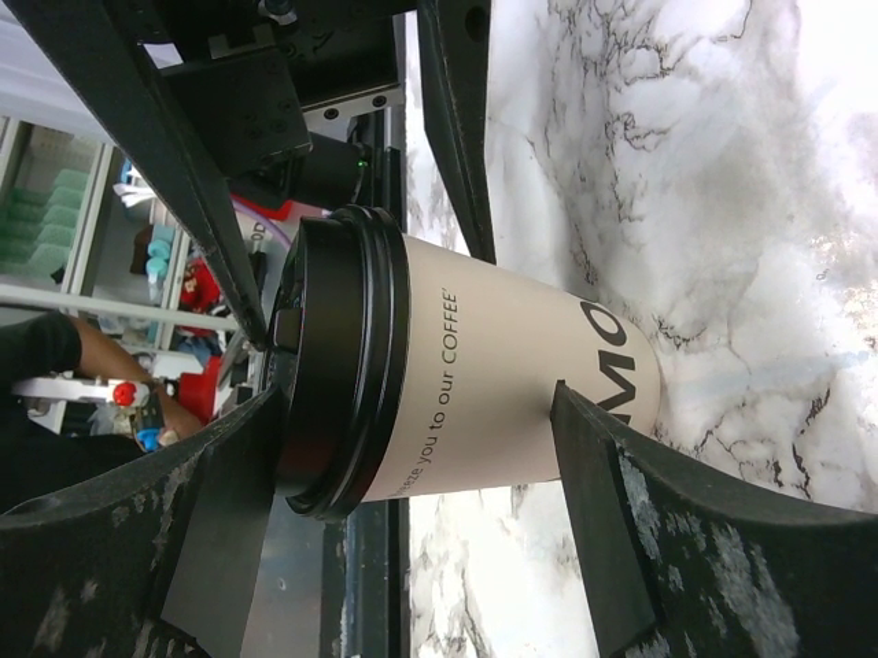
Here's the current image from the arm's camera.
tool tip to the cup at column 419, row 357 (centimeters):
2.3
